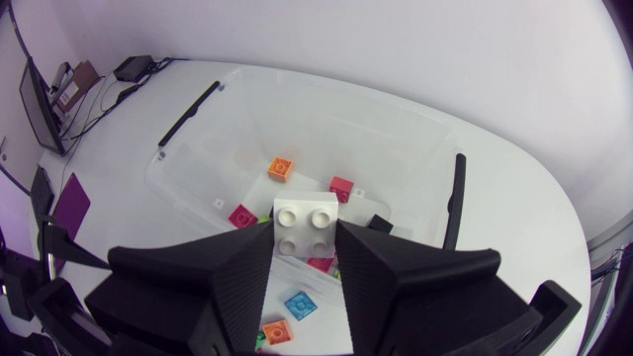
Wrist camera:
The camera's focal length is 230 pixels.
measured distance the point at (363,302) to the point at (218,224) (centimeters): 12.7
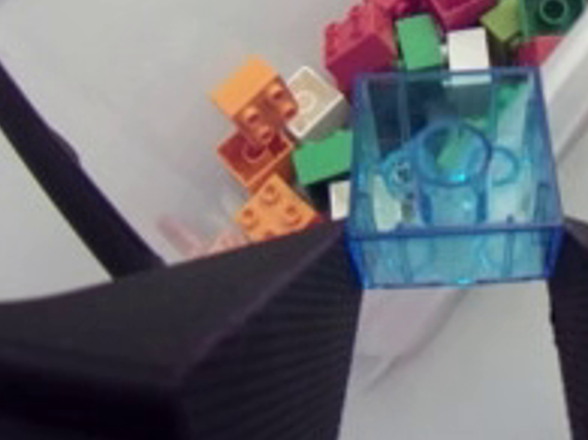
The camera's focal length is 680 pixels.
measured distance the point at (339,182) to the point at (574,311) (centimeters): 23.6
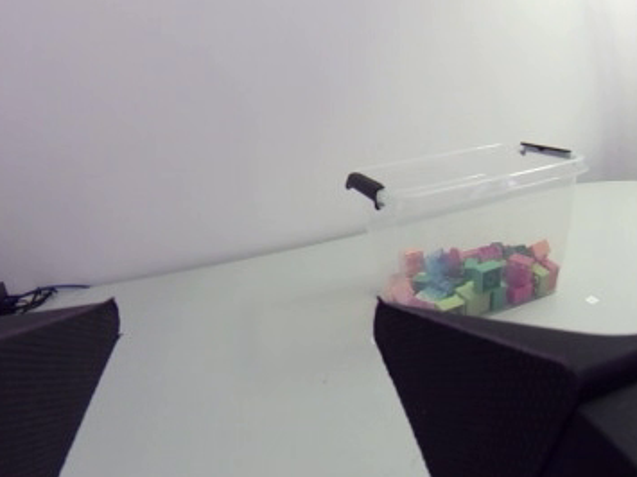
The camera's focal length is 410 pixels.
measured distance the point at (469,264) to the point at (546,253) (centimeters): 12.4
